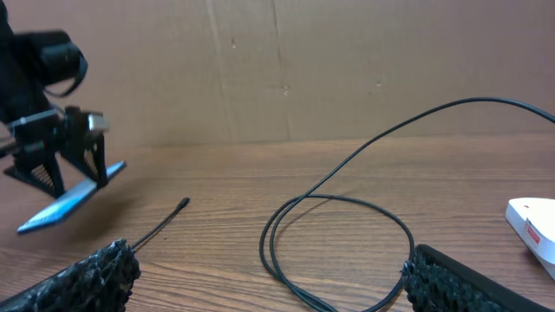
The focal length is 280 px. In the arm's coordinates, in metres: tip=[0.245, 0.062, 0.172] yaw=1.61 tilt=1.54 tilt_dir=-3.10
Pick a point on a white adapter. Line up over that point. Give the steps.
White adapter: pixel (531, 211)
Spot straight below the gripper: below the picture
Offset right in the picture ≈ 0.260 m
Offset up in the picture ≈ 0.179 m
Picture right, in the arm's axes = (cos(yaw), sin(yaw)) = (cos(1.61), sin(1.61)) = (-0.039, 0.999)
Picture up, in the arm's axes = (-sin(yaw), cos(yaw)) = (-0.999, -0.039)
Move = offset right * picture right + offset up * picture up = 0.260 * (-0.039, 0.999) + 0.179 * (-0.999, -0.039) = (-0.189, 0.253) m
Target = tip + move = (0.245, 0.062) + (-0.189, 0.253) = (0.056, 0.315) m
Length of the move = sqrt((-0.189)^2 + 0.253^2) = 0.316 m
Lined up before moving (within 0.02 m)? 0.316 >= 0.02, so no
